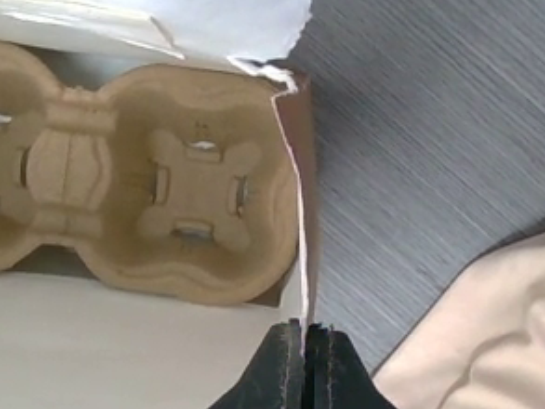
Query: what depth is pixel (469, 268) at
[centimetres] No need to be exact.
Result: 38 cm.
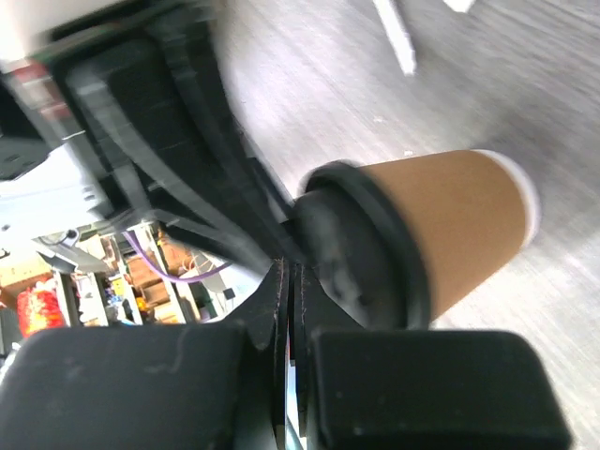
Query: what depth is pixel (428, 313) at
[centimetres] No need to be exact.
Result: 13 cm.
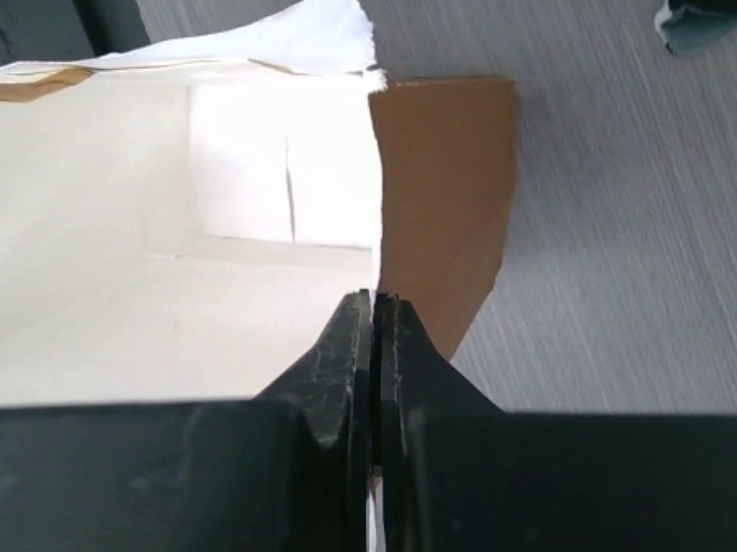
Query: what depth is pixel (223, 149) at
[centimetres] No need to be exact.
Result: 38 cm.
